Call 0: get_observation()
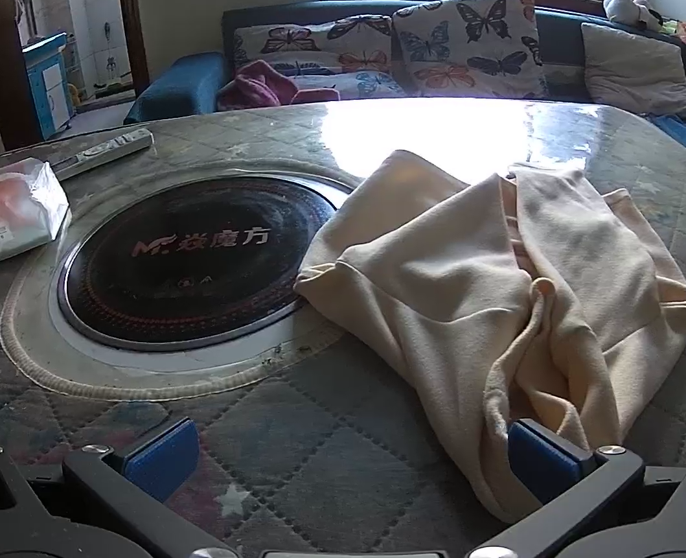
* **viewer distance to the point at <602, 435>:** 6.9 inches.
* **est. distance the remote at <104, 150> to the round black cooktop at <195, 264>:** 11.5 inches.
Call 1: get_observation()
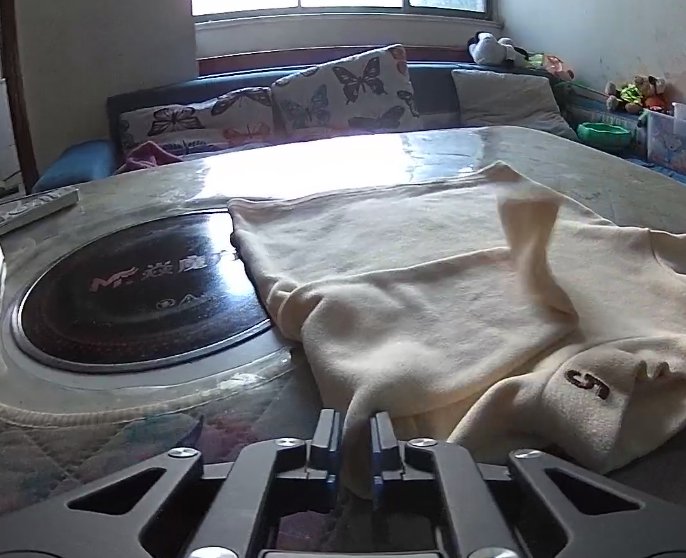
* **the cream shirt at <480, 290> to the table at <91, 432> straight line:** 7.8 inches.
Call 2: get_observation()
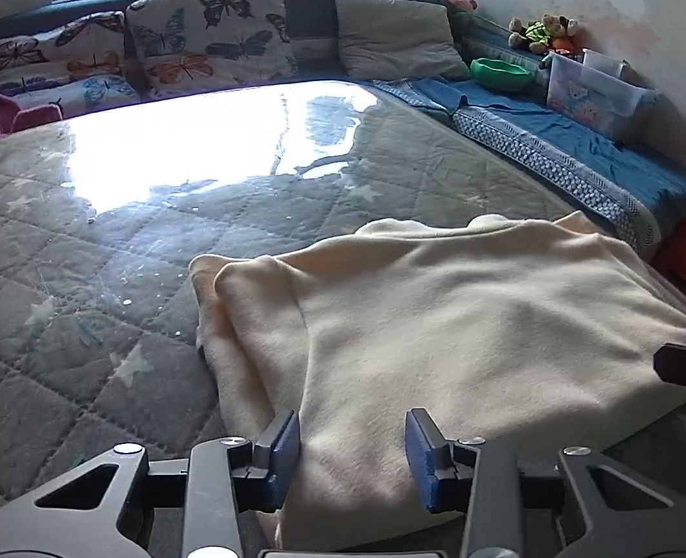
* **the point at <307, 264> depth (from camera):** 9.5 inches.
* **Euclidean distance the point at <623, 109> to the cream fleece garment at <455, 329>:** 71.4 inches.
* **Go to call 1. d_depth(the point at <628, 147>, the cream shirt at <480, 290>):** 67.6 inches.
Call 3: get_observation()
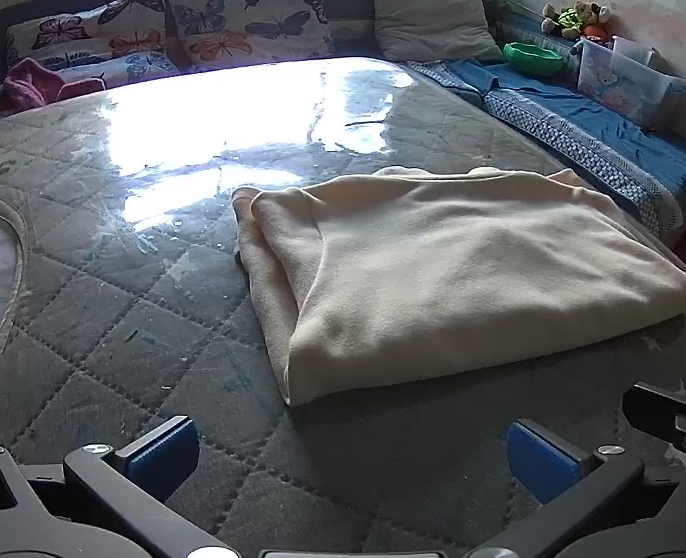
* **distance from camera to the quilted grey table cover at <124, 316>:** 9.3 inches.
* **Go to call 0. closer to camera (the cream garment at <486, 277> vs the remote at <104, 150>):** The cream garment.
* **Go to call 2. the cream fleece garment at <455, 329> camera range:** 8.4 inches.
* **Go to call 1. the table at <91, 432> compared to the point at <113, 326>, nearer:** The table at <91, 432>.
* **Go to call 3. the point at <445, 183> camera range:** 12.6 inches.
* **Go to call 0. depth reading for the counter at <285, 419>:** 9.1 inches.
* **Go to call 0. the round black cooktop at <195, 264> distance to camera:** 13.8 inches.
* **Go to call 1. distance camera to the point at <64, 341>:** 10.1 inches.
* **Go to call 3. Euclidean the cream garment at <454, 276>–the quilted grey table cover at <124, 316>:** 6.8 inches.
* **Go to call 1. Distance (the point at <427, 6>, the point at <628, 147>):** 66.0 inches.
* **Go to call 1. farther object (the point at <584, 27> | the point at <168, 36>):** The point at <584, 27>.
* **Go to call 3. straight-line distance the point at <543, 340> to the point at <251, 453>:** 6.0 inches.
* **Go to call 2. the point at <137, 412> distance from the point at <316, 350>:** 3.2 inches.
